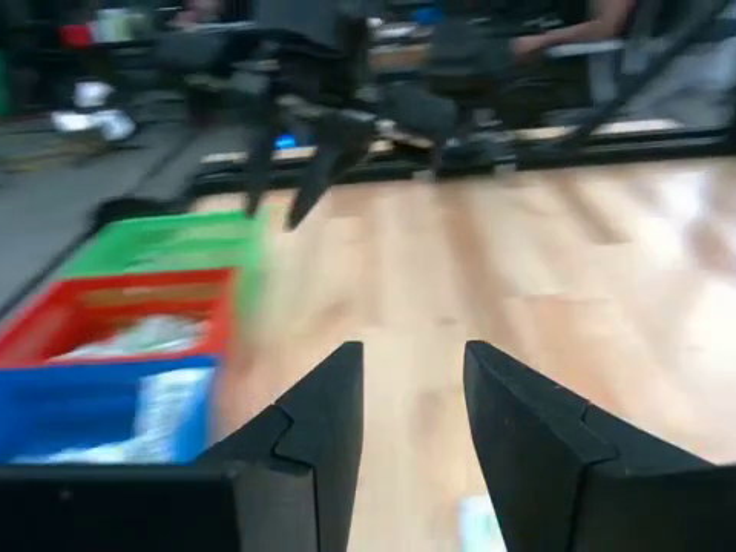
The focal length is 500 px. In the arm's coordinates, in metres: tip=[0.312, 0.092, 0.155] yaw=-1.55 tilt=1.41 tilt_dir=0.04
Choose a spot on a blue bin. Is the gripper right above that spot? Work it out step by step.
Blue bin: pixel (22, 413)
Going straight down, the gripper lands: below the picture
Gap right in the picture ≈ -0.257 m
Gap up in the picture ≈ 0.148 m
Picture right, in the arm's axes = (cos(yaw), sin(yaw)) = (cos(-1.55), sin(-1.55)) = (0.021, -1.000)
Picture up, in the arm's axes = (-sin(yaw), cos(yaw)) = (1.000, 0.021)
Move = gap right × picture right + gap up × picture up = -0.257 × (0.021, -1.000) + 0.148 × (1.000, 0.021) = (0.143, 0.260) m
Goal = tip + move = (0.312, 0.092) + (0.143, 0.260) = (0.455, 0.352) m
Distance to move = √(0.143² + 0.260²) = 0.297 m
Lined up (within 0.02 m)? 0.297 ≥ 0.02, so no
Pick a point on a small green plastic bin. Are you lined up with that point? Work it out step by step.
Small green plastic bin: pixel (212, 239)
Going straight down, the gripper lands: below the picture
Gap right in the picture ≈ -0.187 m
Gap up in the picture ≈ 0.366 m
Picture right, in the arm's axes = (cos(yaw), sin(yaw)) = (cos(-1.55), sin(-1.55)) = (0.021, -1.000)
Picture up, in the arm's axes = (-sin(yaw), cos(yaw)) = (1.000, 0.021)
Move = gap right × picture right + gap up × picture up = -0.187 × (0.021, -1.000) + 0.366 × (1.000, 0.021) = (0.362, 0.195) m
Goal = tip + move = (0.312, 0.092) + (0.362, 0.195) = (0.674, 0.287) m
Distance to move = √(0.362² + 0.195²) = 0.411 m
Lined up (within 0.02 m)? 0.411 ≥ 0.02, so no
